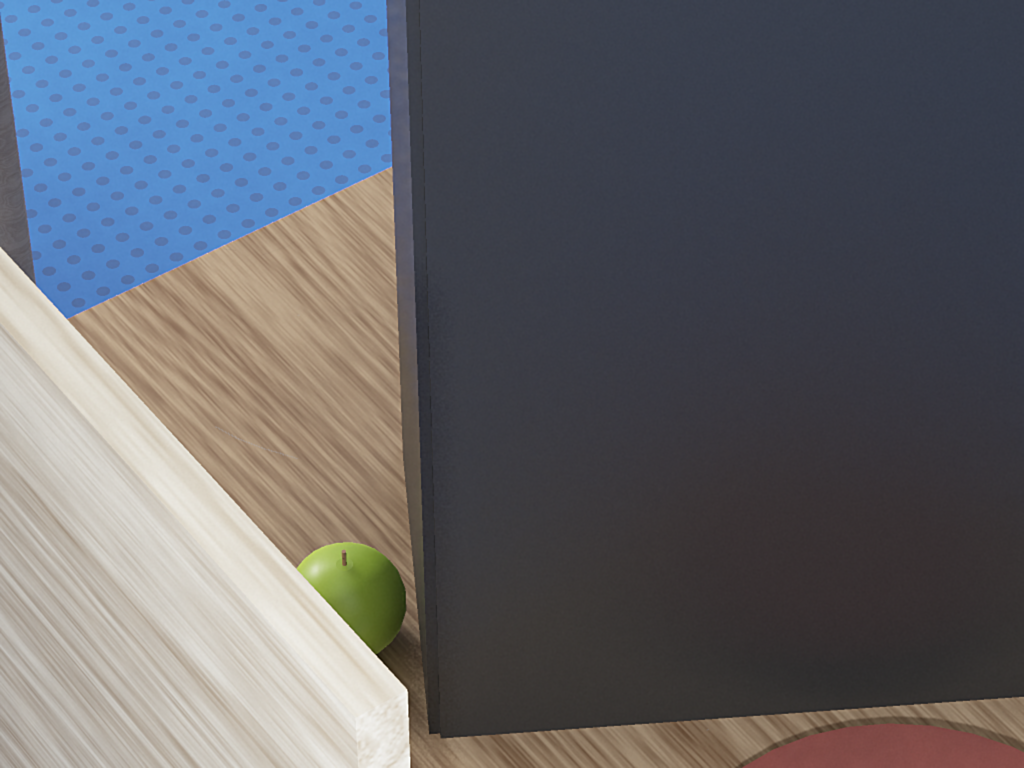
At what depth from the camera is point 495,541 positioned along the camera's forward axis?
180.8 centimetres

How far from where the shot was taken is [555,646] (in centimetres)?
186.7

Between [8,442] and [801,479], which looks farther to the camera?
[801,479]

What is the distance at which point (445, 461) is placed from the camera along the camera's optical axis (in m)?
1.764

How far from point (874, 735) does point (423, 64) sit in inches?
19.51

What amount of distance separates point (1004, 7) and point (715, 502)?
32.6 centimetres

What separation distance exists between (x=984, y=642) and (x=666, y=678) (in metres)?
0.167

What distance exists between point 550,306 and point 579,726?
306 mm

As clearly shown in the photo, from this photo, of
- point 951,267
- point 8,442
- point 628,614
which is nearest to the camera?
point 8,442

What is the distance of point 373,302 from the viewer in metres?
2.149

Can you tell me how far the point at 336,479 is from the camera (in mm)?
2046

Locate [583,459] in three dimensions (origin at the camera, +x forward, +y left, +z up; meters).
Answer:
(1.772, -0.035, -0.037)

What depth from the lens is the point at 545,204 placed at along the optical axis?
1653 mm

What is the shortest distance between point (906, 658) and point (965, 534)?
0.095 m

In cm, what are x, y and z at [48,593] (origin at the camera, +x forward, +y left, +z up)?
(138.1, 17.6, -8.0)

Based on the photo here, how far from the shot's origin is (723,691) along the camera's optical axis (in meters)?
1.904

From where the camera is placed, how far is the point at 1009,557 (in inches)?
72.84

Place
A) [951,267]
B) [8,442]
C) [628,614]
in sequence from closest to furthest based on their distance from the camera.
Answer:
[8,442] < [951,267] < [628,614]

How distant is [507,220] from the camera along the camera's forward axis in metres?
1.658

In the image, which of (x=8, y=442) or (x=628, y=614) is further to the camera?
(x=628, y=614)

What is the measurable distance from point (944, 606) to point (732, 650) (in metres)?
0.112

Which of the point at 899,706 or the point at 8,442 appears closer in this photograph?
the point at 8,442

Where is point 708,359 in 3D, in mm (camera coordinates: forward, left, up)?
(1732, -94, 12)
